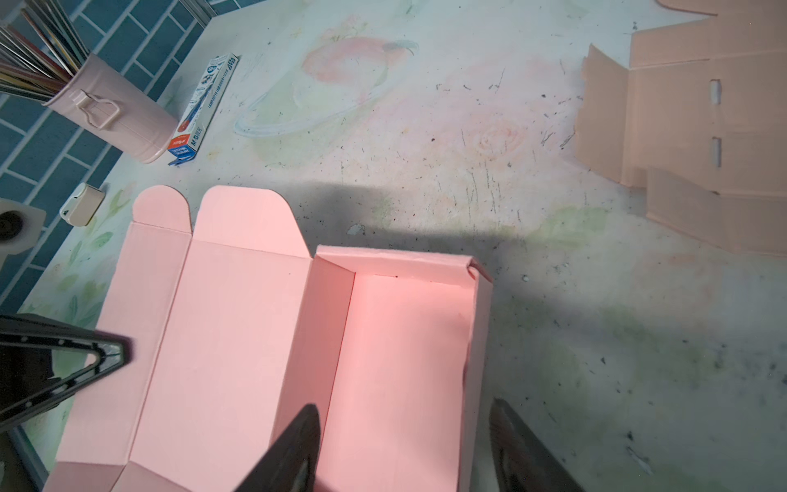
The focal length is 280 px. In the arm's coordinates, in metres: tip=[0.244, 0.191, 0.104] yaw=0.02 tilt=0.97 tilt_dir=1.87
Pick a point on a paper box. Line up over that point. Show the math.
Paper box: at (687, 115)
Spot straight below the gripper: (442, 410)
Offset right in the image ~ 0.171 m
Offset up in the image ~ 0.163 m
Image right, in the arm's axes = (cos(yaw), sin(yaw)) = (cos(0.02), sin(0.02)) = (1.000, 0.020)
Image up, in the arm's axes = (-sin(yaw), cos(yaw)) = (-0.020, 1.000)
Move = offset right * image right + offset up * image up = 0.171 * (1.000, 0.020) + 0.163 * (-0.020, 1.000) = (0.168, 0.166) m
Goal = tip + move = (0.244, 0.191) + (0.168, 0.166) = (0.412, 0.357) m
Distance to move = sqrt(0.168**2 + 0.166**2) = 0.236 m
Lined up before moving (within 0.02 m)? 0.236 >= 0.02, so no
